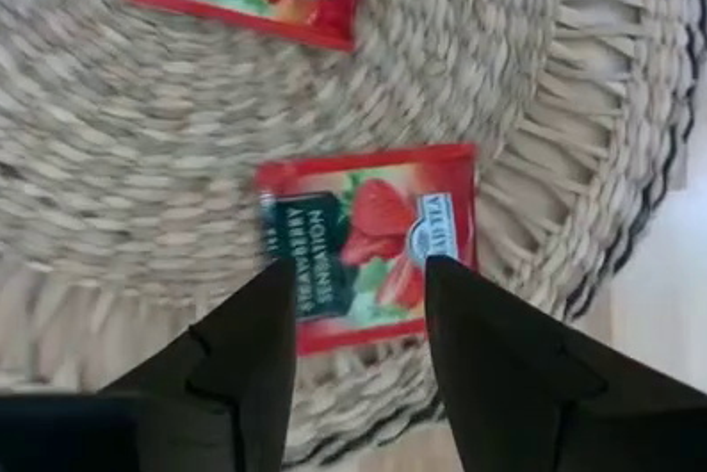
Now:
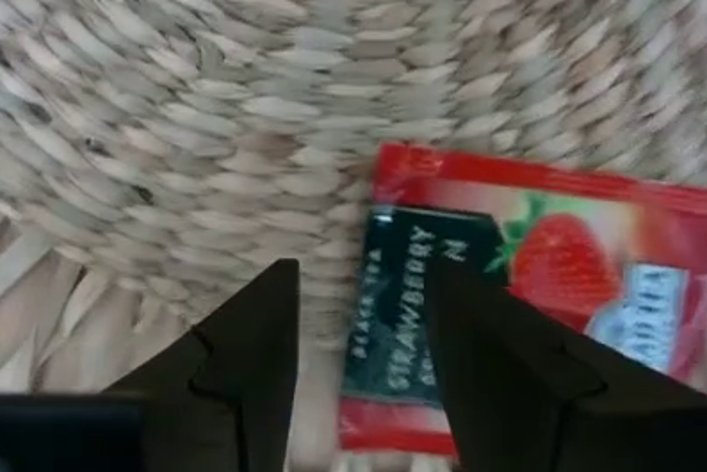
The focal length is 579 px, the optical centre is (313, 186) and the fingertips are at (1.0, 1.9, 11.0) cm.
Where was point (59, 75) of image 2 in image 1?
[57, 176]
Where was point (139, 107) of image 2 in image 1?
[109, 183]
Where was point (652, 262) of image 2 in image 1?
[429, 193]
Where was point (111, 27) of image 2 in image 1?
[82, 140]
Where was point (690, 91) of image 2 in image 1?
[423, 93]
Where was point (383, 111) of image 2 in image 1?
[254, 148]
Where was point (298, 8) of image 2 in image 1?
[188, 102]
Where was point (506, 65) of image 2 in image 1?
[315, 104]
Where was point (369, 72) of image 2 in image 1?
[239, 128]
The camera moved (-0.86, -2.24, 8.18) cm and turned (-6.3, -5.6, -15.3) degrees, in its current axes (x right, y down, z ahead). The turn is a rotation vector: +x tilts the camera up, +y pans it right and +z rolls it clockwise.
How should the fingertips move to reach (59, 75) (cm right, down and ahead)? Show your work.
Match in image 1: (57, 176)
Lens distortion: small
With the camera's turn undone = (57, 176) rotated by (6.3, 5.6, 15.3) degrees = (138, 56)
Disparity in x = 138 - 59 = 79 px
Pixels from centre = 138 - 313 = -175 px
Depth = (focal length * move right - pixels from centre * move ahead) / disparity = (579 * (-0.86) - (-175) * 8.18) / 79 = (-497.94 - (-1431.5)) / 79 = 933.56 / 79 = 11.8 cm
Right of the camera = (x - centre x) * depth / focal length = (59 - 313) * 11.8 / 579 = -5.2 cm
Down from the camera = (y - centre y) * depth / focal length = (75 - 186) * 11.8 / 579 = -2.3 cm
Offset = (right, down, depth) - fingertips = (-5.2, -2.3, 11.8) - (1.0, 1.9, 11.0) = (-6.2, -4.2, 0.8) cm
Between the fingers? no
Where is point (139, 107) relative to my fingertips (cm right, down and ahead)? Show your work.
Match in image 1: (109, 183)
Lens distortion: small
With the camera's turn undone = (109, 183) rotated by (6.3, 5.6, 15.3) degrees = (184, 75)
Disparity in x = 184 - 139 = 45 px
Pixels from centre = 184 - 313 = -129 px
Depth = (focal length * move right - pixels from centre * move ahead) / disparity = (579 * (-0.86) - (-129) * 8.18) / 45 = (-497.94 - (-1055.22)) / 45 = 557.28 / 45 = 12.4 cm
Right of the camera = (x - centre x) * depth / focal length = (139 - 313) * 12.4 / 579 = -3.7 cm
Down from the camera = (y - centre y) * depth / focal length = (107 - 186) * 12.4 / 579 = -1.7 cm
Offset = (right, down, depth) - fingertips = (-3.7, -1.7, 12.4) - (1.0, 1.9, 11.0) = (-4.7, -3.6, 1.4) cm
Between the fingers? no
